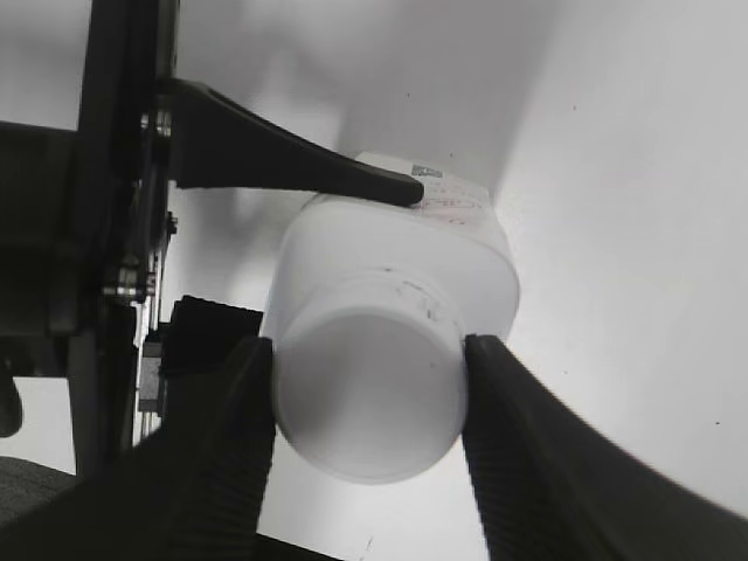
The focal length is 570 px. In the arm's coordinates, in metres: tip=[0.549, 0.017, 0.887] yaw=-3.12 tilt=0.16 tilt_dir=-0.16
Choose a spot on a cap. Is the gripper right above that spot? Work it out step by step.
Cap: pixel (368, 393)
Going straight down, the gripper lands at: (371, 379)
Gap right in the picture ~ 0.001 m
Gap up in the picture ~ 0.008 m (as if seen from straight overhead; perspective puts the point's pixel below the landing spot)
Picture right, in the arm's axes = (cos(yaw), sin(yaw)) = (cos(-3.12), sin(-3.12)) = (-1.000, -0.022)
Picture up, in the arm's axes = (-sin(yaw), cos(yaw)) = (0.022, -1.000)
Move = gap right * picture right + gap up * picture up = 0.001 * (-1.000, -0.022) + 0.008 * (0.022, -1.000) = (-0.001, -0.008) m
Target = tip + move = (0.549, 0.017) + (-0.001, -0.008) = (0.548, 0.009) m
Length of the move = sqrt((-0.001)**2 + (-0.008)**2) = 0.008 m
Lined up (within 0.02 m)? 0.008 < 0.02, so yes
